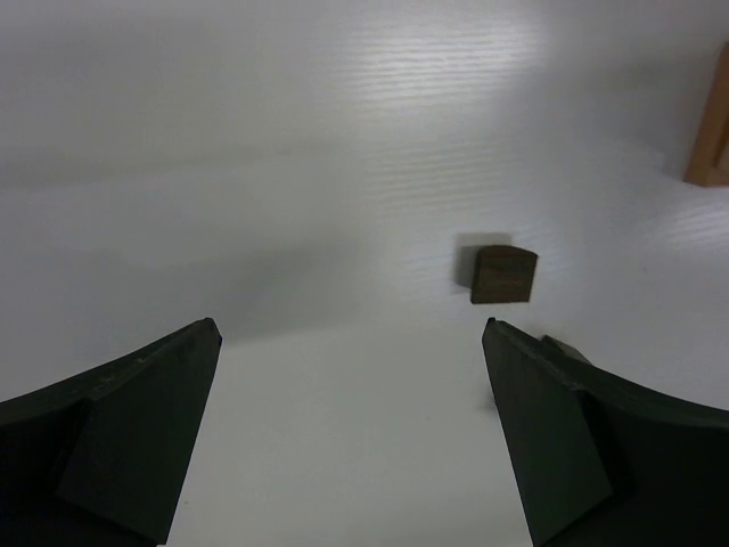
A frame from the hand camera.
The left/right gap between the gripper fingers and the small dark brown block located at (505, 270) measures 82 mm right.
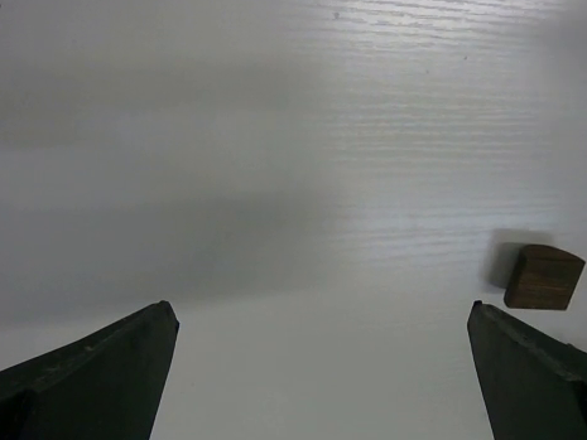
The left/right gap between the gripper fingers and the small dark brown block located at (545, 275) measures 109 mm right.
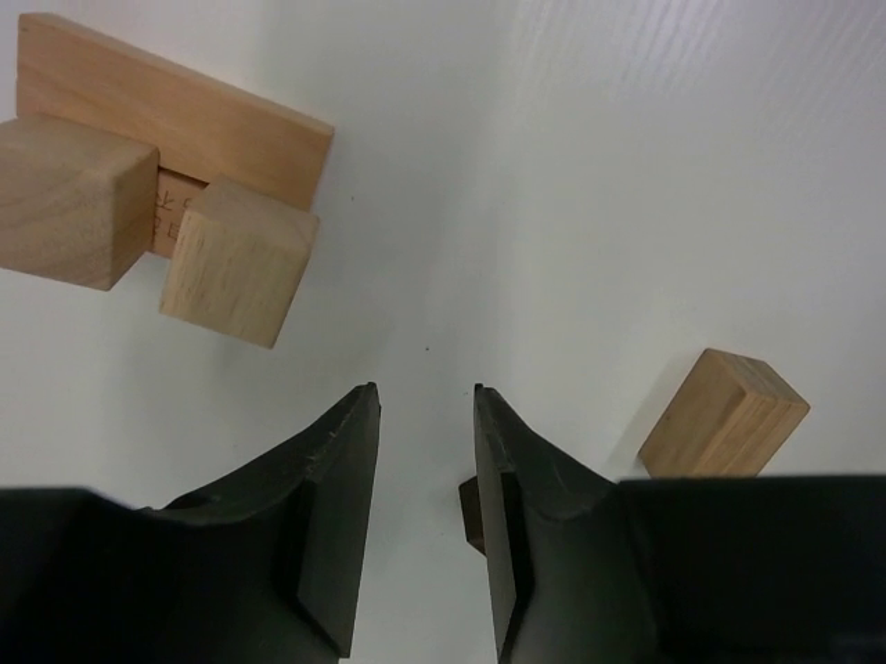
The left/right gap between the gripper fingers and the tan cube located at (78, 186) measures 74 mm left.
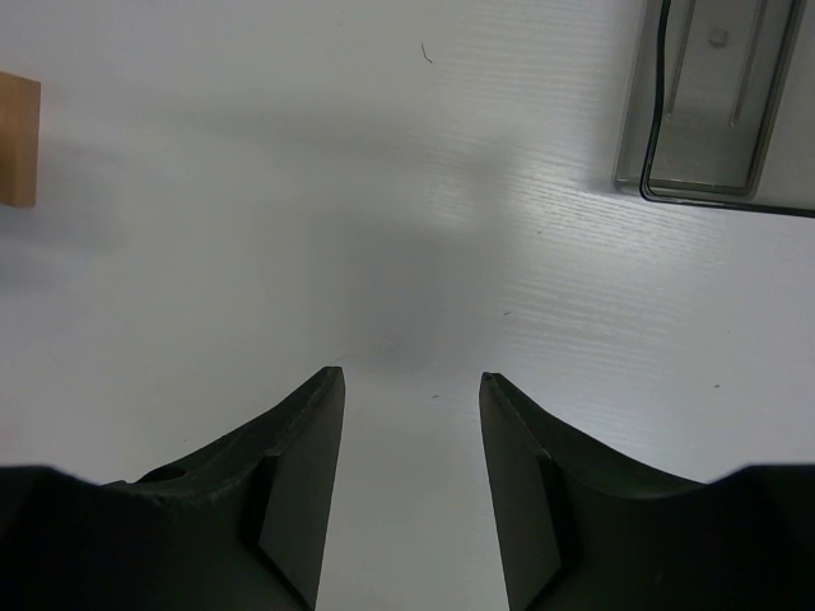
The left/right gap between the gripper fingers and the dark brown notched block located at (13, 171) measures 233 mm left.
